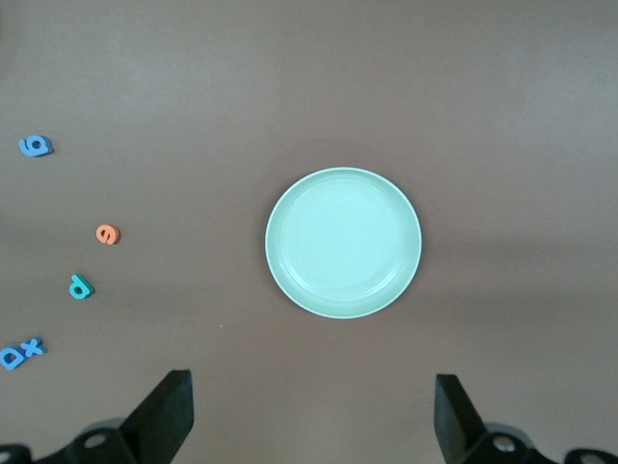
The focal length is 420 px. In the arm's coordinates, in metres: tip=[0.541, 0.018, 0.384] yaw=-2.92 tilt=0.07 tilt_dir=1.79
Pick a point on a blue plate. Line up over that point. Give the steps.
Blue plate: pixel (343, 230)
Going straight down, the gripper lands at: (333, 224)
Error right in the picture ≈ 0.013 m
Error up in the picture ≈ -0.008 m
Picture right, in the arm's axes = (cos(yaw), sin(yaw)) = (cos(-2.92), sin(-2.92)) = (-0.976, -0.220)
Picture up, in the arm's axes = (-sin(yaw), cos(yaw)) = (0.220, -0.976)
Move = error right · picture right + error up · picture up = 0.013 · (-0.976, -0.220) + (-0.008) · (0.220, -0.976) = (-0.014, 0.005) m
Goal = tip + move = (0.541, 0.018) + (-0.014, 0.005) = (0.527, 0.023) m
Distance to move = √((-0.014)² + 0.005²) = 0.015 m
Lined up before the move (within 0.02 m)? 0.015 < 0.02, so yes
